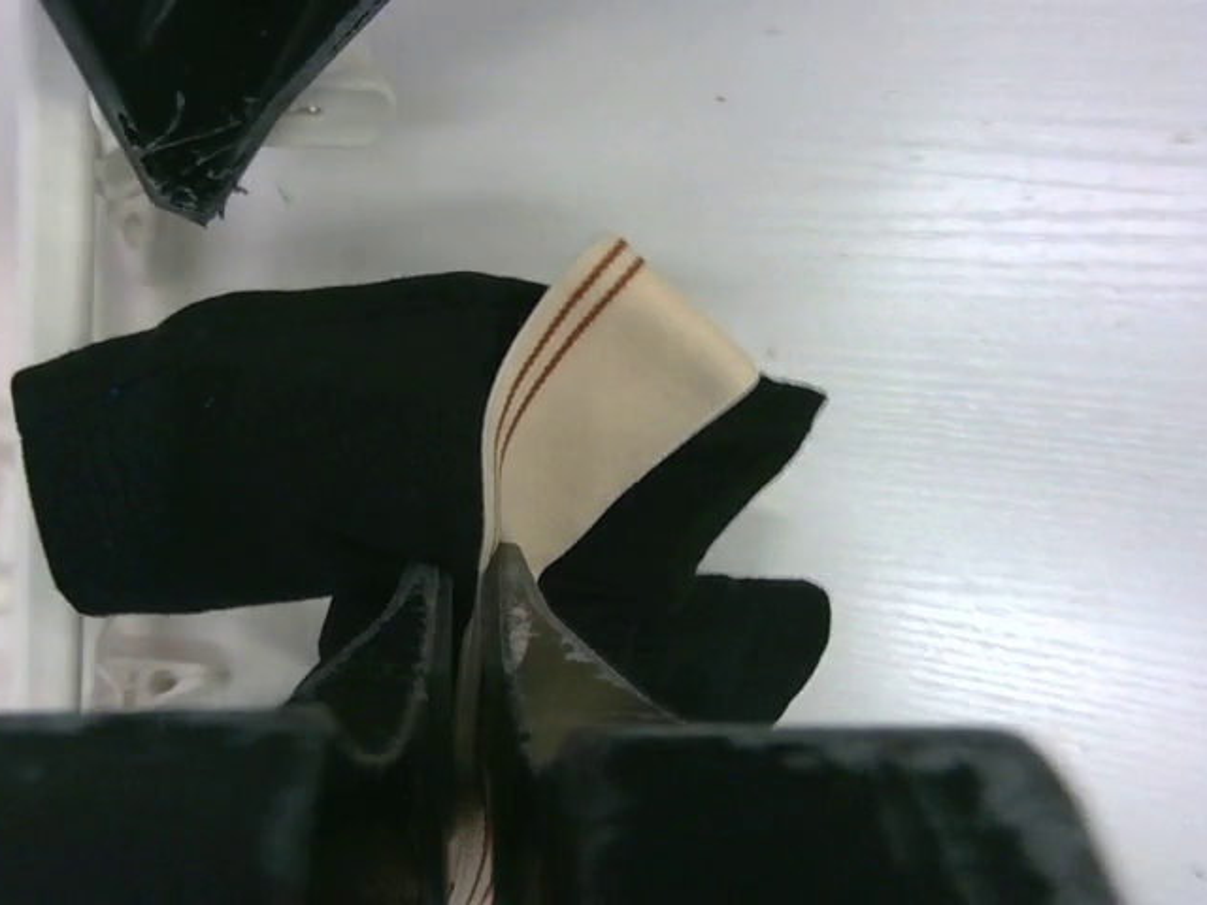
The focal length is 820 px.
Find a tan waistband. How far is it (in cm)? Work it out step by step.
Location: (596, 396)
Edge pixels: (485, 480), (689, 303)
Size in the image = sqrt((689 - 485)^2 + (480 - 303)^2) = 270 px
Actual size: about 4.8 cm
Depth = focal length * actual size / size in the image = 820 * 4.8 / 270 = 14.6 cm
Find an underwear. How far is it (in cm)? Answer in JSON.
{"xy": [255, 436], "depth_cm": 13.9}
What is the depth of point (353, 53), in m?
0.252
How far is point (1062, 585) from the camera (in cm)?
20.8
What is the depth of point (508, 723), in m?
0.072
